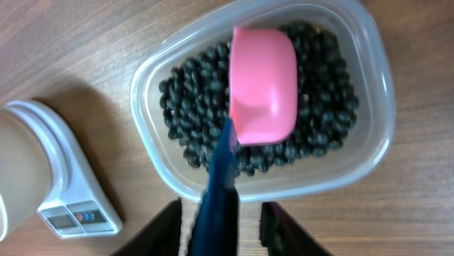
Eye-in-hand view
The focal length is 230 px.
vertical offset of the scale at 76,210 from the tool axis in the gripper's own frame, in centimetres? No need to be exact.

Down: 18 cm.

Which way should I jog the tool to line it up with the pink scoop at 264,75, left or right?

Right.

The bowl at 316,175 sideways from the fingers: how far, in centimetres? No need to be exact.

Right: 6 cm.

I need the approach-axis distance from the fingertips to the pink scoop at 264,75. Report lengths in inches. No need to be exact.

2 in.

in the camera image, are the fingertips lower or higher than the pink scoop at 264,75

Lower.

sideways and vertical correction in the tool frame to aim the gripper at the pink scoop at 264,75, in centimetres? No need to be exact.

Right: 2 cm; up: 5 cm.

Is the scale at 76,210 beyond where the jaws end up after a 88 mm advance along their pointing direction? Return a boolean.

True

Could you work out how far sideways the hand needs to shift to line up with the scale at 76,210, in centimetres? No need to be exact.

Left: 22 cm.

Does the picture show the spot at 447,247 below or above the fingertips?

Below.

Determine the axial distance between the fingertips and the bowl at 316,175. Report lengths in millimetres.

47 mm.

